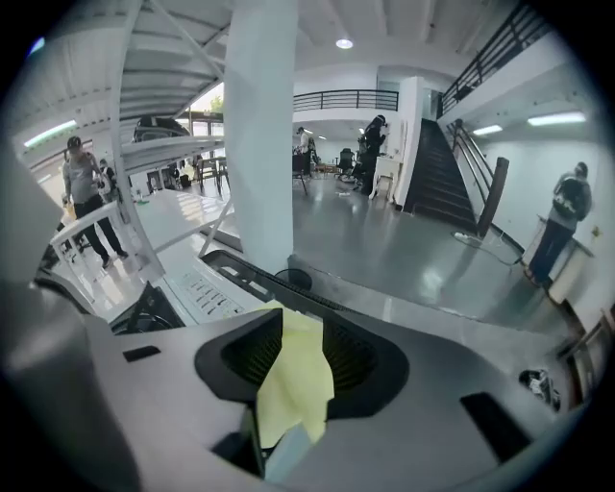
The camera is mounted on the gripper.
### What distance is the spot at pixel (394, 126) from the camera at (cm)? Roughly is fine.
The distance from the camera to the spot at pixel (394, 126) is 221 centimetres.

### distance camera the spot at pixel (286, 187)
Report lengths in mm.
From where the picture was taken, the spot at pixel (286, 187) is about 740 millimetres away.

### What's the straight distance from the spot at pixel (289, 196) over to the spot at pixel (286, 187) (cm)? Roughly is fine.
The estimated distance from the spot at pixel (286, 187) to the spot at pixel (289, 196) is 5 centimetres.

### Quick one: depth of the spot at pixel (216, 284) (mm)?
The distance between the lens and the spot at pixel (216, 284) is 189 millimetres.

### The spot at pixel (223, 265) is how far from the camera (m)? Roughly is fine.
From the lens, the spot at pixel (223, 265) is about 0.35 metres away.

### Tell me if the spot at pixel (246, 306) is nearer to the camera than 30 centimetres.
Yep

